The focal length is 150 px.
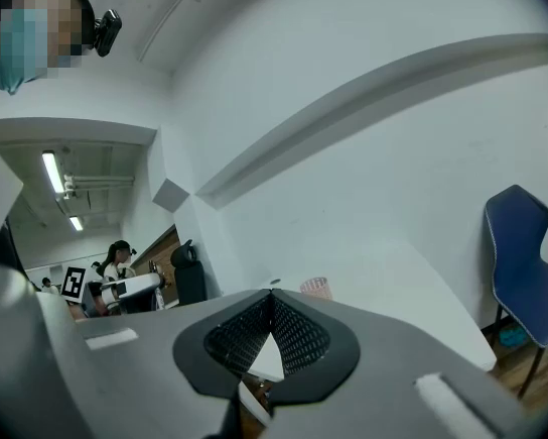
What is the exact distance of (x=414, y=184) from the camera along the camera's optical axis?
501mm

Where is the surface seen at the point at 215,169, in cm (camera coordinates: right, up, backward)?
(-36.3, 30.9, -87.7)

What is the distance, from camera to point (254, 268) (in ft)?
3.358

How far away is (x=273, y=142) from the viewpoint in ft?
2.505

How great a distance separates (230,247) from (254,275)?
0.911ft

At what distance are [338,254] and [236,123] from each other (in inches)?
34.89

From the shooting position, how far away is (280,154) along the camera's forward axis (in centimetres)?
81.4

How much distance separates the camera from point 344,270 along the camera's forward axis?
65.1 centimetres

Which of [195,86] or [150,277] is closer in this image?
[150,277]

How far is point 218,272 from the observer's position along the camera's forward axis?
979 mm

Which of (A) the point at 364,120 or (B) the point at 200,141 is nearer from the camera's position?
(A) the point at 364,120

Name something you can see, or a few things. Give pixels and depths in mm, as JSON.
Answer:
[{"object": "pen holder", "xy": [316, 287], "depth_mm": 441}]

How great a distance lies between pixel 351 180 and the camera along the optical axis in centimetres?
64.6

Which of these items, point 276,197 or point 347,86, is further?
point 276,197

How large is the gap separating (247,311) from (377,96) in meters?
0.899

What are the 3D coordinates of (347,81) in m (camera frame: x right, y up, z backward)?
(0.286, 0.539, -0.435)

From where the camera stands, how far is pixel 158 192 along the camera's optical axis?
1.024m

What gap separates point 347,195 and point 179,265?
1.155 m
